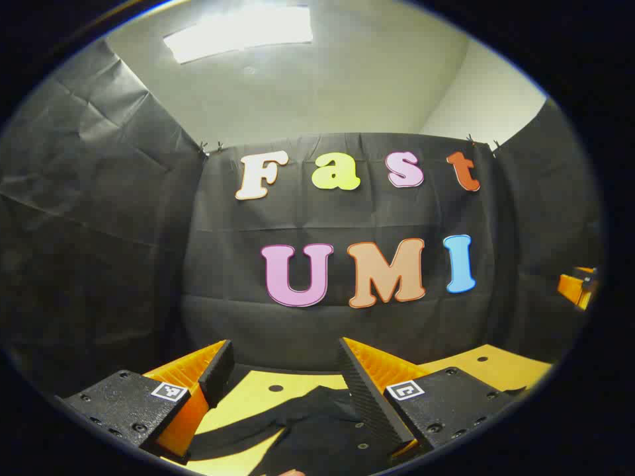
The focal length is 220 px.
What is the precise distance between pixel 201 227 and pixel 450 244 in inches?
46.66

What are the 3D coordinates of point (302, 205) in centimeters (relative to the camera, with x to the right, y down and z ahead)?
(-6.4, -16.6, 92.3)

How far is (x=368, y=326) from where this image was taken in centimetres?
74.5

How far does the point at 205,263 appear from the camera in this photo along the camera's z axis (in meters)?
0.890

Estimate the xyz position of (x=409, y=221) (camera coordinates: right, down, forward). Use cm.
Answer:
(39.5, -7.8, 83.8)

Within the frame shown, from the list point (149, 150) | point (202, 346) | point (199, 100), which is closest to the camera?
point (149, 150)

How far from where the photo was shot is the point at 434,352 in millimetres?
669

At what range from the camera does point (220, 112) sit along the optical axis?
68.42 inches

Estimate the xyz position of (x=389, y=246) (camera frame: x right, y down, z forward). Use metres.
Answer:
(0.298, 0.037, 0.823)

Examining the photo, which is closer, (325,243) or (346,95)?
(325,243)

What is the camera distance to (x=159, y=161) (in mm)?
644

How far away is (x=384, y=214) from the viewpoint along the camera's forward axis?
2.830ft

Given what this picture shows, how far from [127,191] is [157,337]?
0.655 metres

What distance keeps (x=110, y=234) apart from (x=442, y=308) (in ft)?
4.100

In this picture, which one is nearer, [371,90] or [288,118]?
[371,90]

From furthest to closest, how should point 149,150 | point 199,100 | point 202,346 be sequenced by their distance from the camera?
1. point 199,100
2. point 202,346
3. point 149,150

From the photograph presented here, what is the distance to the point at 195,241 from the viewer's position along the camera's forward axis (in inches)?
36.52

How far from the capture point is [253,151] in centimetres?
105.5

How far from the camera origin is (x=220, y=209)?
968 mm

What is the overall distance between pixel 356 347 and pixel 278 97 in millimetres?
2333

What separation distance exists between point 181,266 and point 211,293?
0.709ft

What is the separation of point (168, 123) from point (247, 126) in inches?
63.96
